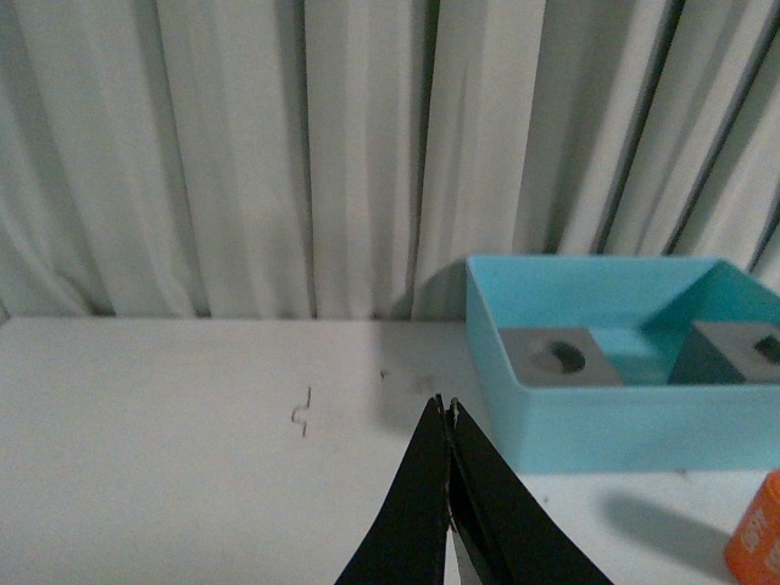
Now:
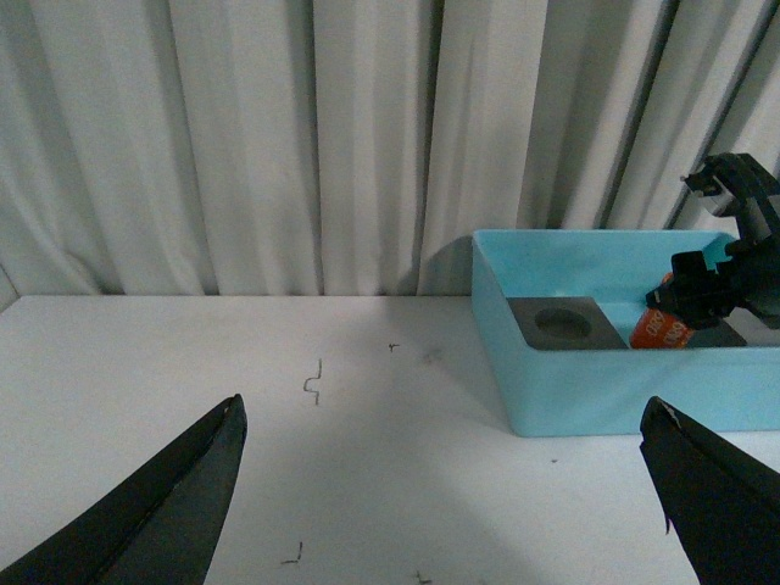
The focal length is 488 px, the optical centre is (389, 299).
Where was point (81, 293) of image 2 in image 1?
[71, 314]
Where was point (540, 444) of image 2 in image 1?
[532, 481]
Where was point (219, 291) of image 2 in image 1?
[211, 313]
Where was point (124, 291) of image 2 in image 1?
[115, 313]
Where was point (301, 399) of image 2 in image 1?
[288, 430]
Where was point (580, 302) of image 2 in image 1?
[574, 333]
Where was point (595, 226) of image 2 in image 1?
[593, 248]
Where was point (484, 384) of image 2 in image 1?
[476, 415]
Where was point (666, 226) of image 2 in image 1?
[665, 249]
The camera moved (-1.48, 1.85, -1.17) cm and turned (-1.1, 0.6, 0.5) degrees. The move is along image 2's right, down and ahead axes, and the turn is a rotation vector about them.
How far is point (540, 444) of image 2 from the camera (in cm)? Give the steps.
Match in image 1: (532, 481)
Lens distortion: small
Corrected for the turn = (532, 481) rotated by (1.1, -0.6, -0.5) degrees = (527, 469)
Parallax in y = 469 − 444 = 25 px
Pixels from centre = 469 − 299 = 170 px
Depth = (focal length × move down − pixels from centre × move ahead) / parallax = (488 × 1.85 − 170 × (-1.17)) / 25 = (902.8 − (-198.9)) / 25 = 1101.7 / 25 = 44.1 cm
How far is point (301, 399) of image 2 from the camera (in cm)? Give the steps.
Match in image 1: (288, 430)
Lens distortion: small
Corrected for the turn = (288, 430) rotated by (1.1, -0.6, -0.5) degrees = (284, 421)
Parallax in y = 421 − 399 = 22 px
Pixels from centre = 421 − 299 = 122 px
Depth = (focal length × move down − pixels from centre × move ahead) / parallax = (488 × 1.85 − 122 × (-1.17)) / 22 = (902.8 − (-142.74)) / 22 = 1045.54 / 22 = 47.5 cm
